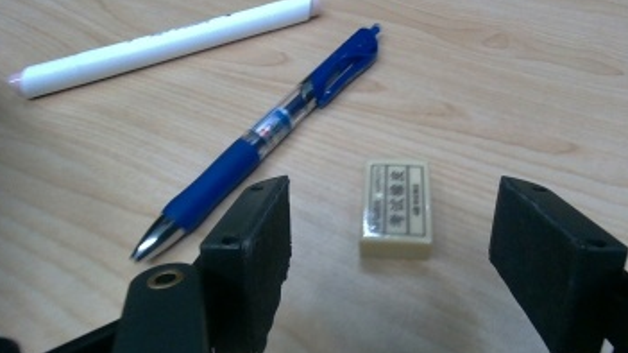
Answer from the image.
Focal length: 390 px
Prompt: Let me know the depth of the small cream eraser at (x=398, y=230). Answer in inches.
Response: ~5 in

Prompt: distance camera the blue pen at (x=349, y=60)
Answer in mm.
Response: ~174 mm

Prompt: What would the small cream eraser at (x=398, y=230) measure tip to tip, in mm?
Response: ~33 mm

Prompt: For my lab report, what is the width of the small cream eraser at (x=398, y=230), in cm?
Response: ~2 cm

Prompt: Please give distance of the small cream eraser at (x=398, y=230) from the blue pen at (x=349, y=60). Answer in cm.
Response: ~9 cm

